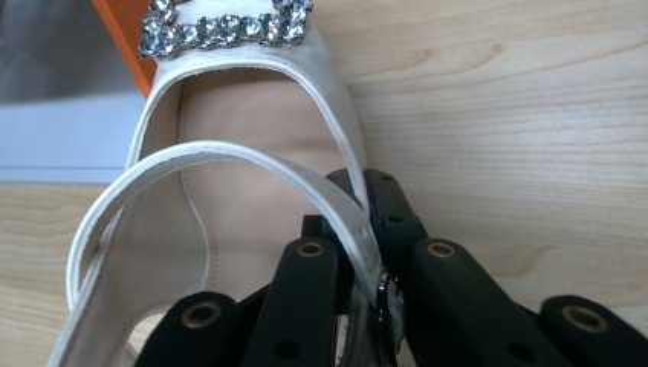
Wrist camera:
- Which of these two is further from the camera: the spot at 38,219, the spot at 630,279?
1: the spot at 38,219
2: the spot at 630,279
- 1
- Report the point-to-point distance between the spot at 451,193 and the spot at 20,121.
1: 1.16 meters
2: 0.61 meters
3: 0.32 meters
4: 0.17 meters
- 3
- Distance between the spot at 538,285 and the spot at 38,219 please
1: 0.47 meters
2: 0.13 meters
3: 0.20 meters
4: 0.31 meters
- 4
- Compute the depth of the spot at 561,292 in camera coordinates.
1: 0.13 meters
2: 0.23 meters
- 1
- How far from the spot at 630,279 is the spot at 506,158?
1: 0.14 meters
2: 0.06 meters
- 2
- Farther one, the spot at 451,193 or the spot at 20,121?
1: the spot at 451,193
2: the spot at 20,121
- 2
